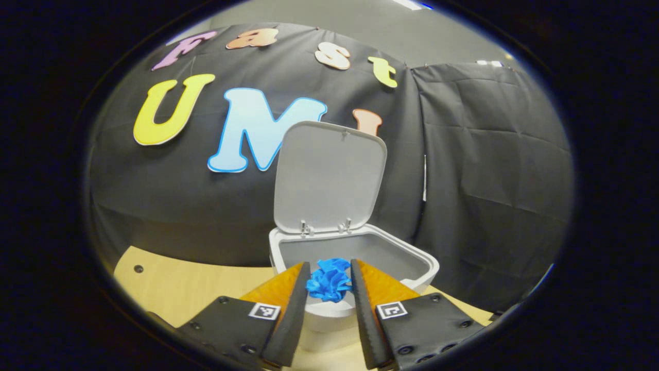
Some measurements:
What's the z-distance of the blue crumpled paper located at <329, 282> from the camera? In camera coordinates, the blue crumpled paper located at <329, 282> has a depth of 11.1 cm.
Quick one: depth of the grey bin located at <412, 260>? The camera is separated from the grey bin located at <412, 260> by 23.4 cm.
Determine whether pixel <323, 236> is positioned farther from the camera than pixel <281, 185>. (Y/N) Y
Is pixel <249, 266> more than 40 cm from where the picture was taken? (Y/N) Y
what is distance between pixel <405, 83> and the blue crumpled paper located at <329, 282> The blue crumpled paper located at <329, 282> lies at a distance from pixel <405, 83> of about 138.6 cm.
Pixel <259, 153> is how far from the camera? The camera is separated from pixel <259, 153> by 50.9 cm.
